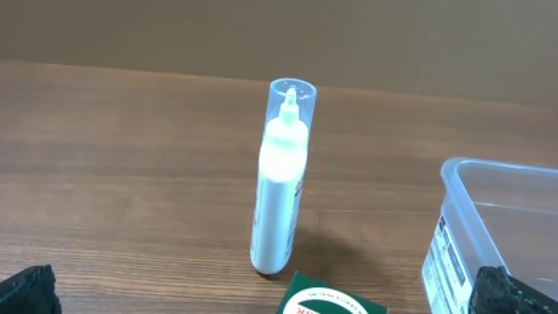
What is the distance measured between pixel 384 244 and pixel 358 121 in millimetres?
220

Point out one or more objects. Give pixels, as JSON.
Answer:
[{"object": "small clear spray bottle", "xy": [279, 188]}]

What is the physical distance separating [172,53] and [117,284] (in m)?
0.38

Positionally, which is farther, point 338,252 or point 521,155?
point 521,155

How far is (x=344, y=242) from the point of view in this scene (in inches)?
14.30

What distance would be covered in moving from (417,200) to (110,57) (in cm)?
45.2

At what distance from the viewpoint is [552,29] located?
60.6 centimetres

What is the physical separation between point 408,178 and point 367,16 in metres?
0.25

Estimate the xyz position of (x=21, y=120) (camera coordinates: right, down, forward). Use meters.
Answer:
(-0.284, -0.040, 0.465)

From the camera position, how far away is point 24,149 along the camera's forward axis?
0.42 m

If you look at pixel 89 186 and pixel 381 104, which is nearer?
pixel 89 186

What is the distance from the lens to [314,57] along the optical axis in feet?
2.01

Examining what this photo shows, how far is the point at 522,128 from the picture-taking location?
1.941 ft

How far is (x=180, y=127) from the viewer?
489mm

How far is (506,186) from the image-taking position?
296 mm

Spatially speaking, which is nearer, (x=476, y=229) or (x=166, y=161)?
(x=476, y=229)

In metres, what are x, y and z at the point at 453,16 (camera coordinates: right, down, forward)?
(0.240, -0.193, 0.590)

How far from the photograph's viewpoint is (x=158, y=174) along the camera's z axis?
16.15 inches
